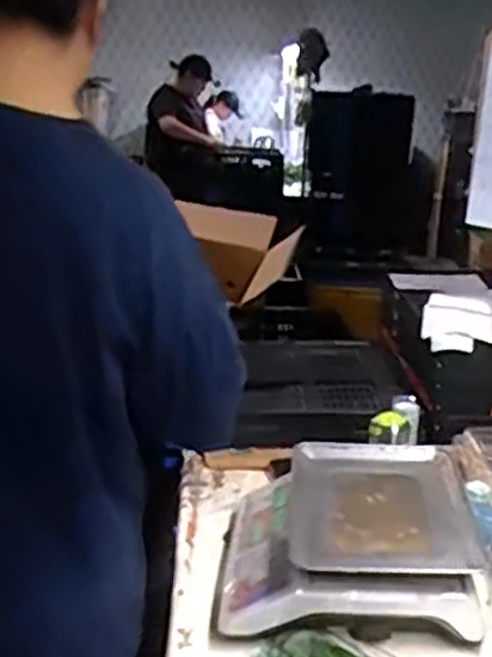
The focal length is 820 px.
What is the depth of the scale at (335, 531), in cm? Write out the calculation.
Edge pixels: (220, 564), (488, 564)
True span: about 35.4 cm
Apparent span = 488 - 220 = 268 px
Distance = focal length * true span / apparent span = 820 * 35.4 / 268 = 108.3 cm
